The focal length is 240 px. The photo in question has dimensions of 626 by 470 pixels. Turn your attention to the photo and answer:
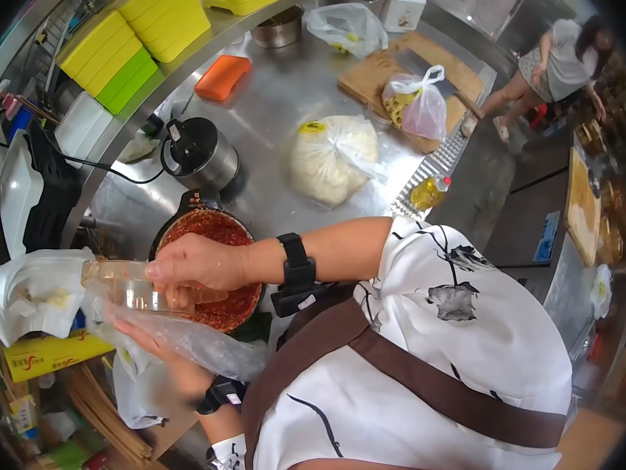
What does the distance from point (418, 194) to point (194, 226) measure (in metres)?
1.308

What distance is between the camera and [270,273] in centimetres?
26.2

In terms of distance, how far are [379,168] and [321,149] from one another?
0.136 m

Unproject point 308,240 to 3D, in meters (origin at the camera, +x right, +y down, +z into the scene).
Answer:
(-0.006, 0.006, 0.277)

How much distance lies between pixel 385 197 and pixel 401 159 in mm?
115

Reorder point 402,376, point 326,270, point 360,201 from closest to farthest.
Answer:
point 402,376 < point 326,270 < point 360,201

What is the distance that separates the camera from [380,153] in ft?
1.894

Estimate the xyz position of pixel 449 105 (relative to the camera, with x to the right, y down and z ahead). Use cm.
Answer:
(43.3, -41.2, 59.7)

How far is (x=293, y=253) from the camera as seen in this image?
268 mm

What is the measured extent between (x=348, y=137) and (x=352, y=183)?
101 millimetres

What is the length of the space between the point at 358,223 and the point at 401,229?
52mm

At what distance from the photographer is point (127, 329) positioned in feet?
0.748

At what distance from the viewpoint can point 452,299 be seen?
15.0 centimetres

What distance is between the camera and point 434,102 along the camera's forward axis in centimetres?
47.8

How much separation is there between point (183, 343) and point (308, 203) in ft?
1.360

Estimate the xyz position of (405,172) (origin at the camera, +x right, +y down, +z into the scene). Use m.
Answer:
(0.242, -0.164, 0.588)

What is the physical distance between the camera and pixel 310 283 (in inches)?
11.59

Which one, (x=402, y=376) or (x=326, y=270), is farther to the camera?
(x=326, y=270)

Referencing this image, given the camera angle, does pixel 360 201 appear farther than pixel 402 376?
Yes

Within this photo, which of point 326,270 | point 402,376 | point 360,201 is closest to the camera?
point 402,376

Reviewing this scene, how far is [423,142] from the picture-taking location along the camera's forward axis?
0.561m

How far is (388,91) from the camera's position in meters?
0.523
